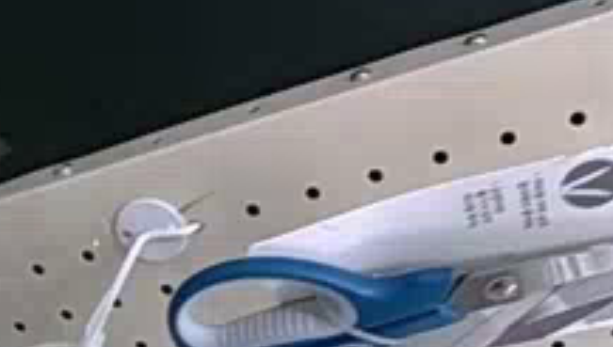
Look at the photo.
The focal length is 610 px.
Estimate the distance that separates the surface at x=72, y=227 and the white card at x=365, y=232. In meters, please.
About 0.177 metres
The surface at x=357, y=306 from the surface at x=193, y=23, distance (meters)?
About 0.157 metres
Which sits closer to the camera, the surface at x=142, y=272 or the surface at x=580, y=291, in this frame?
The surface at x=580, y=291
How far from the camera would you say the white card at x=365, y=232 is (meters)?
About 0.174 metres
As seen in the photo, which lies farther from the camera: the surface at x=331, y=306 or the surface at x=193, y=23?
The surface at x=193, y=23
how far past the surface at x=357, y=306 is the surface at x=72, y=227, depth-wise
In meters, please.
About 0.116 metres
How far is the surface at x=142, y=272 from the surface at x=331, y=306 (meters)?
About 0.149 metres
